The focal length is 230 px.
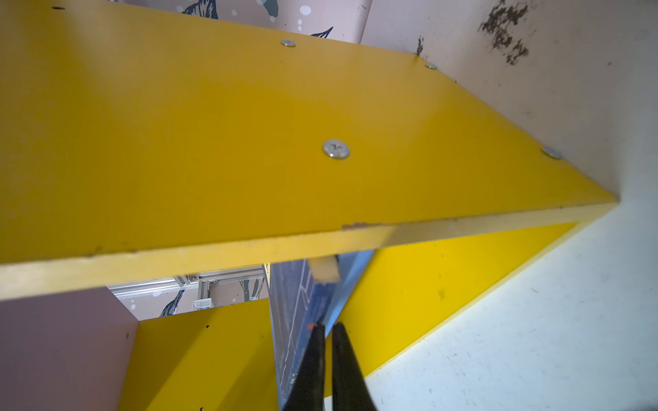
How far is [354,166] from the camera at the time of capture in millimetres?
86

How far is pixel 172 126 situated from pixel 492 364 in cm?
25.1

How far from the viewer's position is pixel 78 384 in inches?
11.81

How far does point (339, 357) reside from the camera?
7.4cm

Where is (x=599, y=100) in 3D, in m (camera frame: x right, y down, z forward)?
(0.138, -0.049, 0.118)

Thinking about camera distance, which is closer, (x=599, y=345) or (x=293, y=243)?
(x=293, y=243)

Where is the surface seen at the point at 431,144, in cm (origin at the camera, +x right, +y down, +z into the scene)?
(4.9, -2.5, 10.9)

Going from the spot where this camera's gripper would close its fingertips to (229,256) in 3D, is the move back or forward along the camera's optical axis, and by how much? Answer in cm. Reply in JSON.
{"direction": "back", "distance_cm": 3.5}

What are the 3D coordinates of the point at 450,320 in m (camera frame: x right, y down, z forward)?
(0.114, 0.103, 0.215)

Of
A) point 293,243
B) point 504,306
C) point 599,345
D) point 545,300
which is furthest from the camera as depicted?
point 504,306

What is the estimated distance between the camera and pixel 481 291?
0.173 m

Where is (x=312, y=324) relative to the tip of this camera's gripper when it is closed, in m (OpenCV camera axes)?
(-0.006, -0.002, 0.004)

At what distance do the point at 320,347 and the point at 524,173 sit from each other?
0.117 meters

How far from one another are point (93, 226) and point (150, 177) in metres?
0.017

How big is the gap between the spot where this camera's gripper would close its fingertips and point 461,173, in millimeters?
84

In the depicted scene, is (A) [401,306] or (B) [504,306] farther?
(A) [401,306]

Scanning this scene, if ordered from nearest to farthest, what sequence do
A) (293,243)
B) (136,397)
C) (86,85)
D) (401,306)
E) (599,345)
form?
(293,243)
(86,85)
(599,345)
(401,306)
(136,397)

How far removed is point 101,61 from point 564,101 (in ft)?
0.765

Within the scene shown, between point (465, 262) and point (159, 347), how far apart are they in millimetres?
546

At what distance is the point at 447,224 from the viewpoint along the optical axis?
79mm

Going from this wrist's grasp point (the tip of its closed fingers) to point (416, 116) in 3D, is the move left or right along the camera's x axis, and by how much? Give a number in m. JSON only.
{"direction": "right", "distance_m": 0.050}

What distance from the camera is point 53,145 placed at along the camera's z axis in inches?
2.52

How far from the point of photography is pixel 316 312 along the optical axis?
0.093m

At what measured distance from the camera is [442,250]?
0.205 metres

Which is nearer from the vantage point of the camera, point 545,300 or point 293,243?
point 293,243

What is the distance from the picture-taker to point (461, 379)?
0.208 metres

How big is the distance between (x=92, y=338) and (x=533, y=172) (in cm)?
52.4
